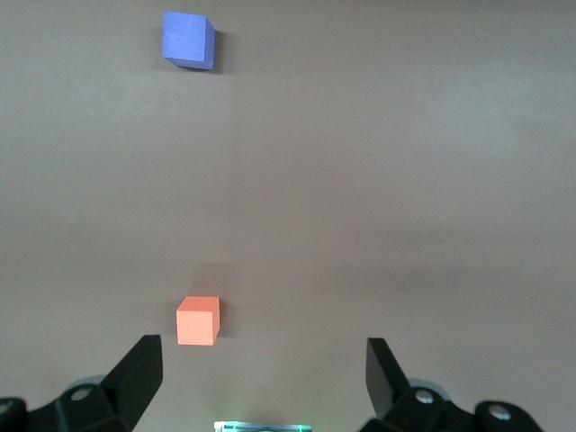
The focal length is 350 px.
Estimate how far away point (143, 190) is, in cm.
59.2
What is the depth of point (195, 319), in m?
0.582
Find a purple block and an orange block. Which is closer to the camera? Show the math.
Purple block: at (187, 40), depth ≈ 48.0 cm
Orange block: at (198, 321), depth ≈ 58.3 cm
Comparison: 48.0 < 58.3
Closer to the camera: purple block
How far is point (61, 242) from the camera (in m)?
0.610
